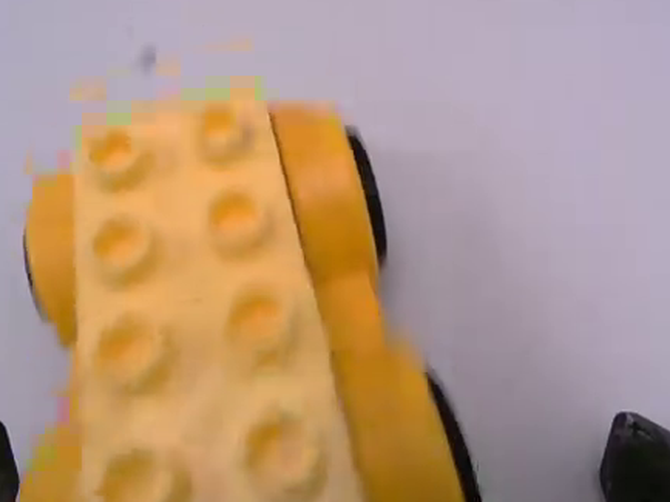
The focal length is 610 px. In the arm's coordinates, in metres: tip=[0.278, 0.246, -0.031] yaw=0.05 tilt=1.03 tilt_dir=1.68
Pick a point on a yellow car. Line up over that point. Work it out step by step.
Yellow car: at (243, 332)
Going straight down, the gripper lands at: (310, 453)
Gap right in the picture ≈ -0.006 m
Gap up in the picture ≈ 0.008 m
Picture right, in the arm's axes = (cos(yaw), sin(yaw)) = (cos(0.05), sin(0.05)) = (0.999, 0.050)
Picture up, in the arm's axes = (-sin(yaw), cos(yaw)) = (-0.050, 0.999)
Move = gap right × picture right + gap up × picture up = -0.006 × (0.999, 0.050) + 0.008 × (-0.050, 0.999) = (-0.006, 0.008) m
New position = tip + move = (0.278, 0.246) + (-0.006, 0.008) = (0.272, 0.254) m
Length of the move = √((-0.006)² + 0.008²) = 0.010 m
Lined up before the move (within 0.02 m)? 0.010 < 0.02, so yes
